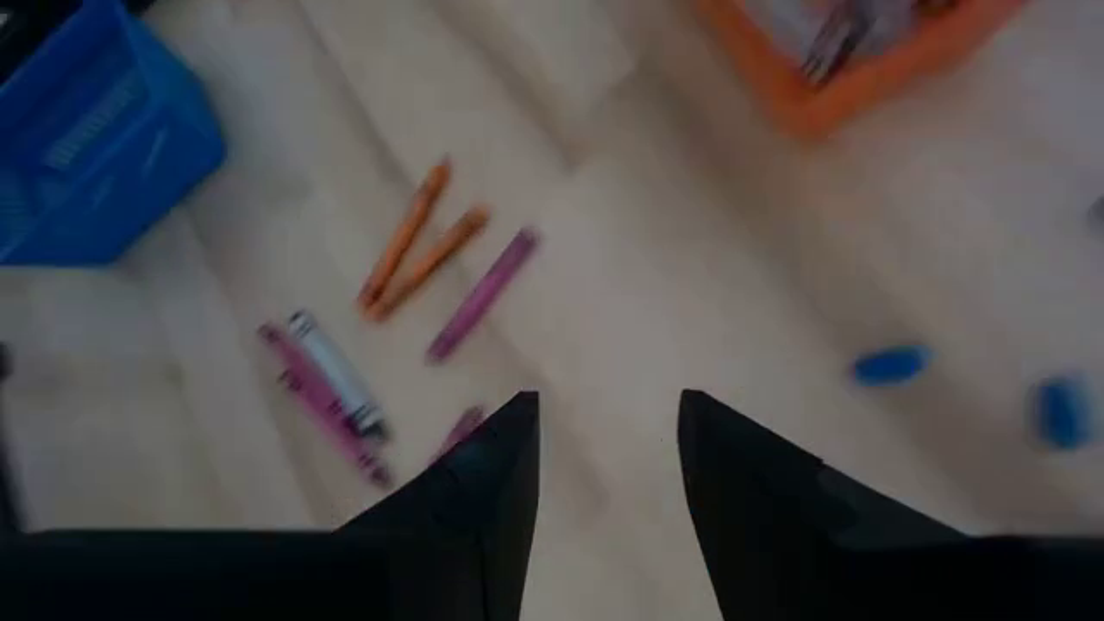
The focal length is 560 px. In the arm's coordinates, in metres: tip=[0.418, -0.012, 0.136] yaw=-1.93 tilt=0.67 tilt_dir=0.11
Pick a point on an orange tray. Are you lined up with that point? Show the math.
Orange tray: pixel (811, 111)
Spot straight below the gripper: (694, 428)
Error right in the image ≈ 0.054 m
Error up in the image ≈ 0.116 m
Image right, in the arm's axes = (cos(yaw), sin(yaw)) = (cos(-1.93), sin(-1.93)) = (-0.352, -0.936)
Image up, in the arm's axes = (-sin(yaw), cos(yaw)) = (0.936, -0.352)
Move = error right * image right + error up * image up = 0.054 * (-0.352, -0.936) + 0.116 * (0.936, -0.352) = (0.090, -0.091) m
Target = tip + move = (0.418, -0.012) + (0.090, -0.091) = (0.508, -0.103) m
Distance to move = sqrt(0.090^2 + (-0.091)^2) = 0.128 m
Lined up (within 0.02 m)? 0.128 >= 0.02, so no
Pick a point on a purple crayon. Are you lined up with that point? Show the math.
Purple crayon: pixel (470, 313)
Spot straight below the gripper: (694, 428)
Error right in the image ≈ -0.104 m
Error up in the image ≈ 0.056 m
Image right, in the arm's axes = (cos(yaw), sin(yaw)) = (cos(-1.93), sin(-1.93)) = (-0.352, -0.936)
Image up, in the arm's axes = (-sin(yaw), cos(yaw)) = (0.936, -0.352)
Move = error right * image right + error up * image up = -0.104 * (-0.352, -0.936) + 0.056 * (0.936, -0.352) = (0.089, 0.078) m
Target = tip + move = (0.418, -0.012) + (0.089, 0.078) = (0.507, 0.066) m
Distance to move = sqrt(0.089^2 + 0.078^2) = 0.118 m
Lined up (within 0.02 m)? 0.118 >= 0.02, so no
